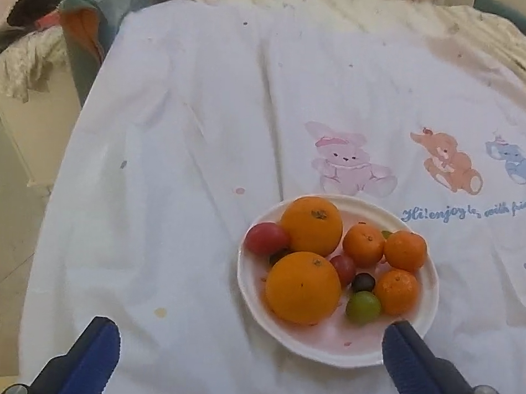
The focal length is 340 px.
Question: From the camera's perspective, is 'to the left of the large orange seen at (303, 288)' a wrong description of where the small mandarin seen at (397, 291) is?
Answer: yes

Question: Suppose the small mandarin seen at (397, 291) and the large orange seen at (303, 288) swapped spots. In the image, which side of the small mandarin seen at (397, 291) would the large orange seen at (303, 288) then be on: left or right?
Answer: right

